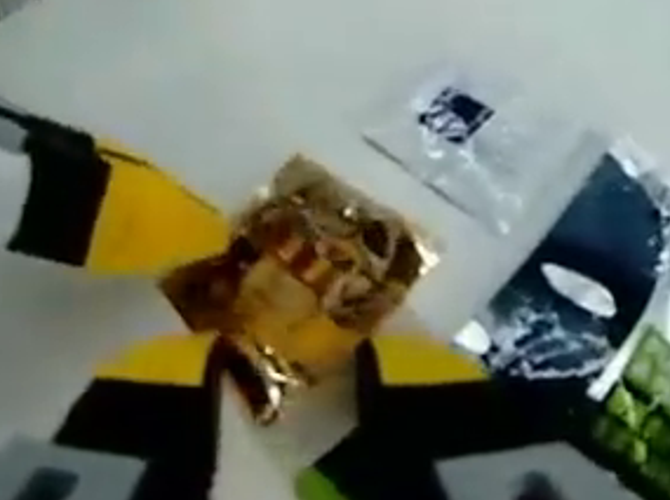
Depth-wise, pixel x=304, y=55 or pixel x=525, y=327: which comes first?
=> Pixel x=525, y=327
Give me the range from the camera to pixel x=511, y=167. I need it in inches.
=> 6.4 inches
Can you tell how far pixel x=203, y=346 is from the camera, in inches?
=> 4.2 inches
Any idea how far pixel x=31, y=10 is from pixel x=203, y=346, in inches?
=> 11.7 inches
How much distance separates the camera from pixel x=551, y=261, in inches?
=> 5.5 inches
